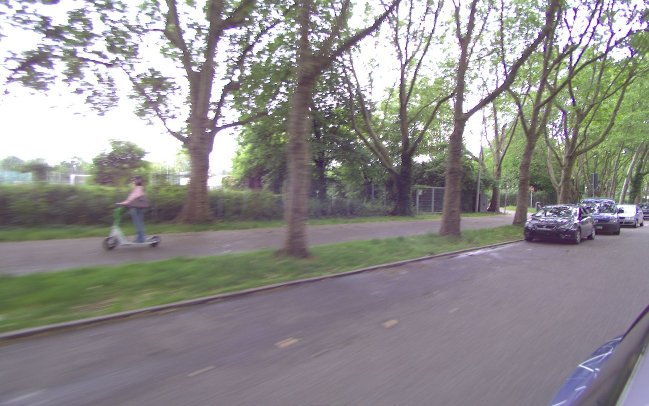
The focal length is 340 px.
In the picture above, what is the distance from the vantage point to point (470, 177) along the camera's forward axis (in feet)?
101

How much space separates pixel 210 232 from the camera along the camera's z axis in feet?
37.9

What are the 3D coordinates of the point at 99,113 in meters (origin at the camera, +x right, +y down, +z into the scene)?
(-11.30, -4.22, 17.15)

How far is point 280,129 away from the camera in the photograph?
26343 mm

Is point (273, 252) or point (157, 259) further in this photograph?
point (273, 252)

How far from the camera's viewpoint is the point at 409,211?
73.3 ft

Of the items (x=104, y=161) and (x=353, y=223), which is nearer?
(x=353, y=223)

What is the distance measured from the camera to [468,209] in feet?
99.0

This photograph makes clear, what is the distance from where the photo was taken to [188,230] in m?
11.9

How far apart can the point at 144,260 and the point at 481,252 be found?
8.87 metres

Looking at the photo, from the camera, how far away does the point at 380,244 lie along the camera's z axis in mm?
10381

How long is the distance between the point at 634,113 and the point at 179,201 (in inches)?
1536

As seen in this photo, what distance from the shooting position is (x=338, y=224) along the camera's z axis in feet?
51.3

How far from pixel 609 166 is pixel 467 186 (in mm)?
48622

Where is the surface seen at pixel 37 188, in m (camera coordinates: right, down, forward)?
(-9.29, -0.32, 11.01)

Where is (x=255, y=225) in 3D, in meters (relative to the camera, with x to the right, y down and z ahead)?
(-2.68, 1.06, 13.77)

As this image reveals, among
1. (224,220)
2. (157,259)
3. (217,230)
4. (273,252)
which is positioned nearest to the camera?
(157,259)

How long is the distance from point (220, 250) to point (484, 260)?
683 centimetres

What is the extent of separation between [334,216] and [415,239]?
8.13 metres

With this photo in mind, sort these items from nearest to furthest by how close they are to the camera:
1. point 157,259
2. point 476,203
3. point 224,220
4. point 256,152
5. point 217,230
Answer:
1. point 157,259
2. point 217,230
3. point 224,220
4. point 256,152
5. point 476,203

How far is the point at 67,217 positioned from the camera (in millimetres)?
12349

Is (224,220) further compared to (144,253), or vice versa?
(224,220)

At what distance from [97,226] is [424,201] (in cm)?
2542
